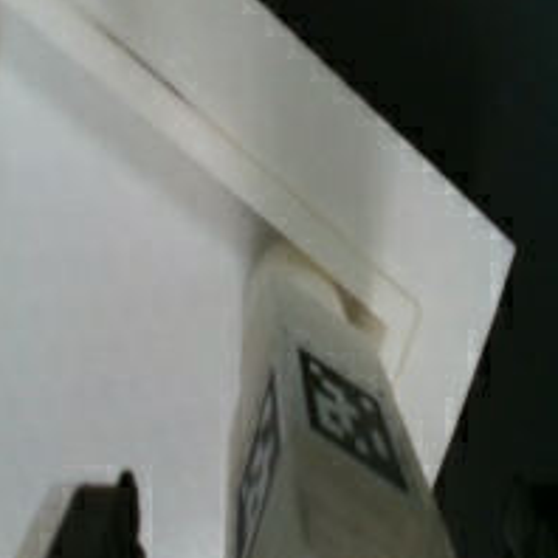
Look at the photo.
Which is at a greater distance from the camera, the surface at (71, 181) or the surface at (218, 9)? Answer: surface at (71, 181)
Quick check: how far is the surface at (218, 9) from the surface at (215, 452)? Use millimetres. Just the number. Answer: 87
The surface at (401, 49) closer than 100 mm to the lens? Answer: No.
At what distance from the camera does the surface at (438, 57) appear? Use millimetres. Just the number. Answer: 142
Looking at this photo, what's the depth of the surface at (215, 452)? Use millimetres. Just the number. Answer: 159
